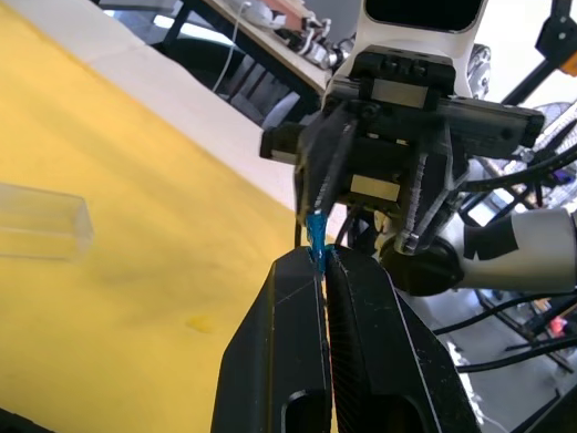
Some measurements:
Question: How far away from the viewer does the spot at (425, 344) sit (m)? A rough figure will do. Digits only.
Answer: 0.07

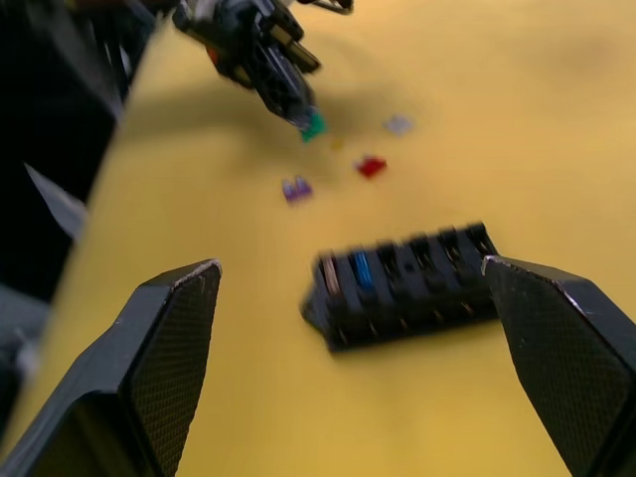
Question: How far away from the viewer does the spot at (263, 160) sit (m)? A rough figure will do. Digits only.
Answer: 0.30

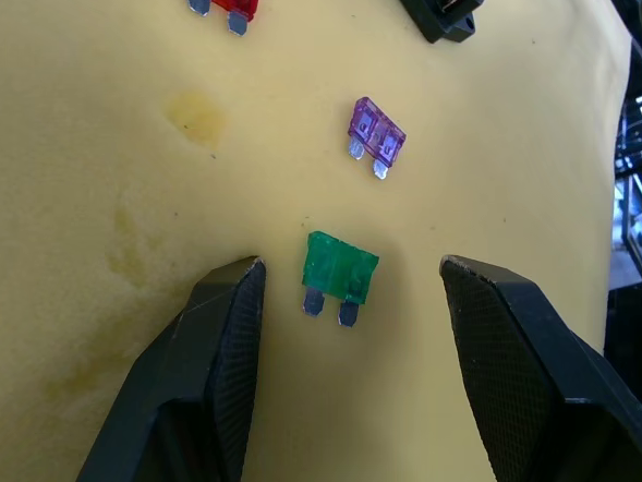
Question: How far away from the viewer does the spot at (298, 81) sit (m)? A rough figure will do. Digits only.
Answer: 0.11

